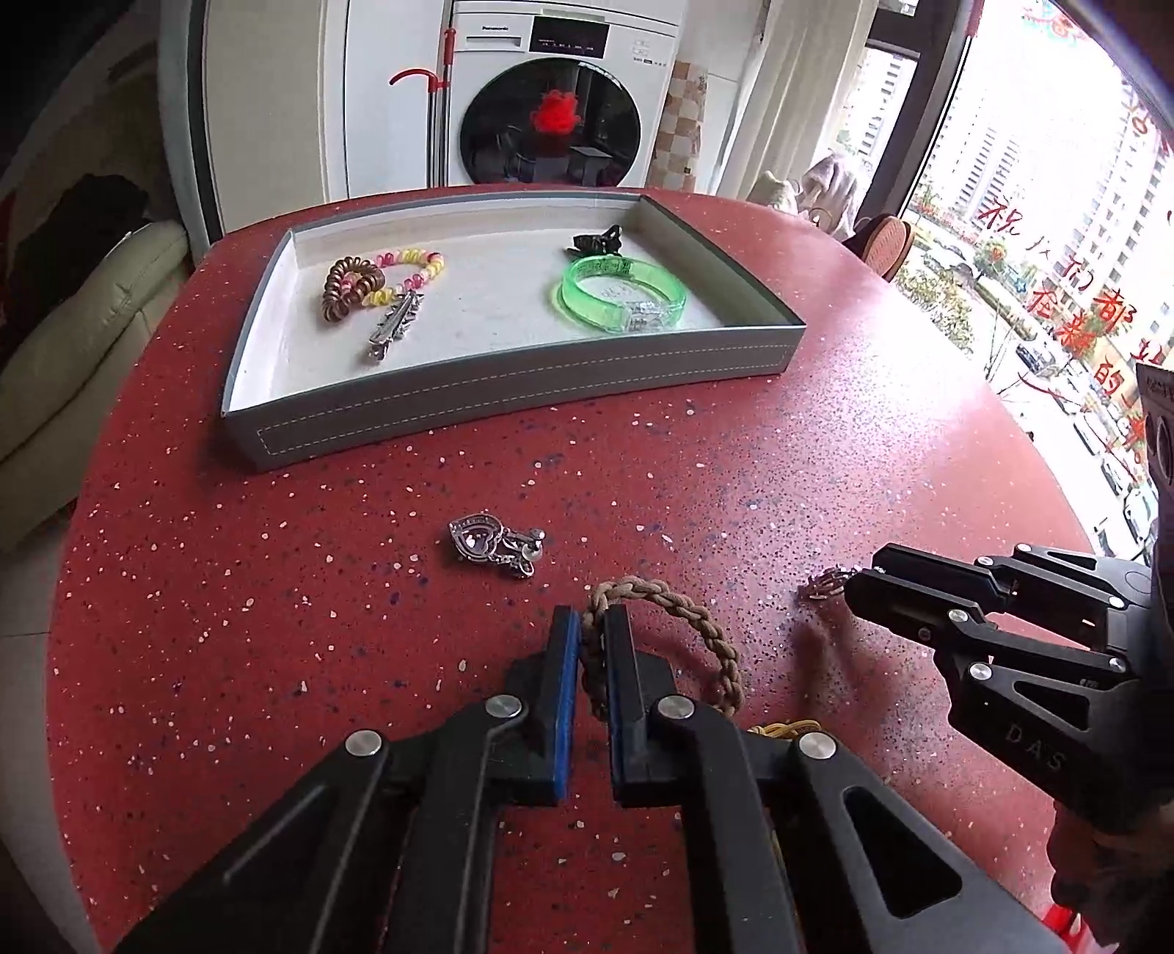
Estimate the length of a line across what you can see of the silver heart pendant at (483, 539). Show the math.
Real size ≈ 3.4 cm
Opposite edges: (448, 529), (540, 557)
Size in the image = sqrt((540 - 448)^2 + (557 - 529)^2) = 96 px
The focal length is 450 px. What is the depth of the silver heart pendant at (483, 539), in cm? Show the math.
Depth = focal length * real size / size in the image = 450 * 3.4 / 96 = 15.9 cm
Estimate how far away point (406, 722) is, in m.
0.12
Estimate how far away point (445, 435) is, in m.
0.18
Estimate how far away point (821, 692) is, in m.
0.14
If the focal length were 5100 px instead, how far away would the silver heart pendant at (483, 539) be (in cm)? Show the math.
Depth = focal length * real size / size in the image = 5100 * 3.4 / 96 = 180.6 cm
